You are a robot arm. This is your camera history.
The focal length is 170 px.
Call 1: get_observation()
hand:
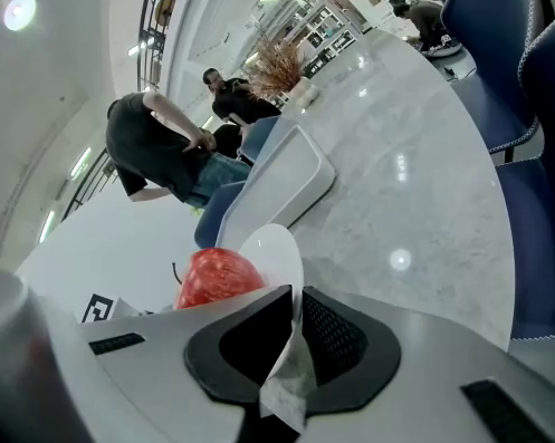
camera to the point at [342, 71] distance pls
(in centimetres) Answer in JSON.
{"result_cm": 40.6}
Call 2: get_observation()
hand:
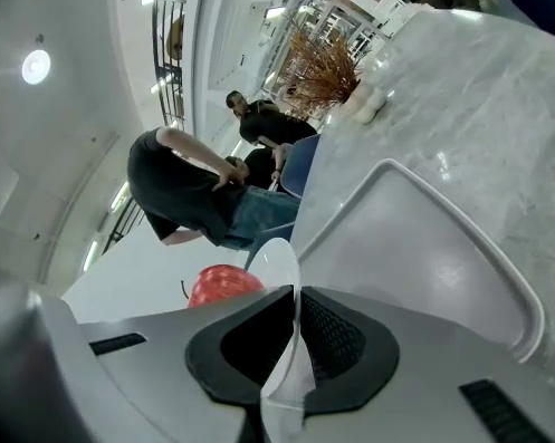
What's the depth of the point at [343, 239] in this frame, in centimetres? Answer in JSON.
{"result_cm": 26.0}
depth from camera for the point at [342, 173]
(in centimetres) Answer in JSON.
{"result_cm": 37.4}
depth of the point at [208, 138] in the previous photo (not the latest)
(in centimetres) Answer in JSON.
{"result_cm": 81.4}
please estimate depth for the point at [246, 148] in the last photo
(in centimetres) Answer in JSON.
{"result_cm": 475.2}
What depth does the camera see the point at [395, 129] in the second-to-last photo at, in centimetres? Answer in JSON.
{"result_cm": 15.9}
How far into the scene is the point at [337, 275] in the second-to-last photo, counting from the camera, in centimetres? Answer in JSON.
{"result_cm": 15.9}
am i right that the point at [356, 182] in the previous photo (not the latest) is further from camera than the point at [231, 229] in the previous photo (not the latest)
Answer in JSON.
{"result": false}
